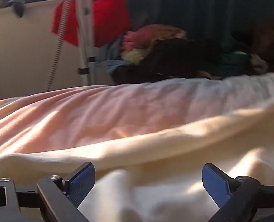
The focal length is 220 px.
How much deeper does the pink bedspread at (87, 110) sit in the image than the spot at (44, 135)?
63 mm
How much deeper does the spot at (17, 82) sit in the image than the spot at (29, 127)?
1049 mm
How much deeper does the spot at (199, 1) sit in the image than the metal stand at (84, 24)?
514 mm
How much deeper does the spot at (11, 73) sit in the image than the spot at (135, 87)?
881 mm
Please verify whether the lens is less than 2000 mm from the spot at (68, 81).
Yes
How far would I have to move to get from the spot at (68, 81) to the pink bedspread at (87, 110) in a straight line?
1162 mm
